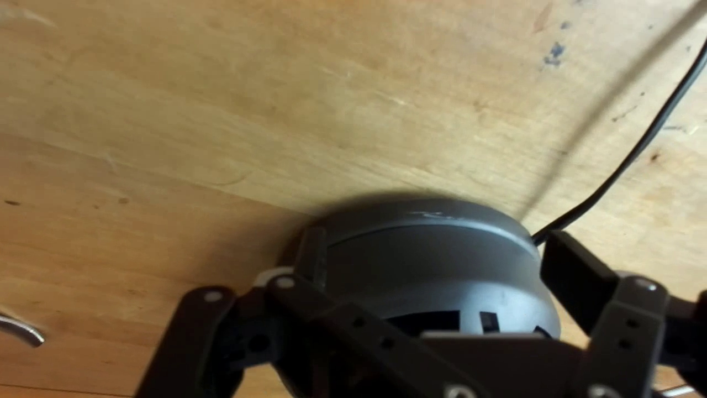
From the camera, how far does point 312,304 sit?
0.336 feet

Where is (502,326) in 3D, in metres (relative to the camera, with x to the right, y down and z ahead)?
(0.068, 0.058, 0.187)

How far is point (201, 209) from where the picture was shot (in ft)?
0.713

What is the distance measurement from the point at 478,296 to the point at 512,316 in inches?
0.80

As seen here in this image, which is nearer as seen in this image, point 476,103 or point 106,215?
point 476,103

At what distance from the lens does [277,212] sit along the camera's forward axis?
222 millimetres

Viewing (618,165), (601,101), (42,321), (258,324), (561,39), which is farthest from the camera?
(42,321)

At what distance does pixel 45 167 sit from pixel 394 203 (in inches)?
6.70

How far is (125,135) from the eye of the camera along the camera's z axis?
0.183 metres

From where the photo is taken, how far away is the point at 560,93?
181 mm

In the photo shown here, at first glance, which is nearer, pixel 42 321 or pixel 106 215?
pixel 106 215

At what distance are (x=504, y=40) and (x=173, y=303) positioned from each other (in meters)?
0.253

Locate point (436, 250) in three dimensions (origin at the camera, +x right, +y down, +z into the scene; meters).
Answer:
(0.039, 0.024, 0.197)

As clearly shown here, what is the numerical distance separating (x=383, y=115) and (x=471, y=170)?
5.9 centimetres

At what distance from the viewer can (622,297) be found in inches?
4.25

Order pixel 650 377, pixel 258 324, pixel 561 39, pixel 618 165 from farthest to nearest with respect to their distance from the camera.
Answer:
pixel 618 165 → pixel 561 39 → pixel 258 324 → pixel 650 377

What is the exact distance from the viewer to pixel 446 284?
184mm

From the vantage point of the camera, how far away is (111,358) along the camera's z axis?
31.9 centimetres

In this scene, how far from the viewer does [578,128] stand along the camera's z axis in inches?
7.69

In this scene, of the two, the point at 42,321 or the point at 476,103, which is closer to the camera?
the point at 476,103

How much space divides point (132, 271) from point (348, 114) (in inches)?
6.69

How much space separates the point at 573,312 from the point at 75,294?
28.4 centimetres

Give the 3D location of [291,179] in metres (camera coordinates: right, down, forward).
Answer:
(-0.033, -0.011, 0.207)
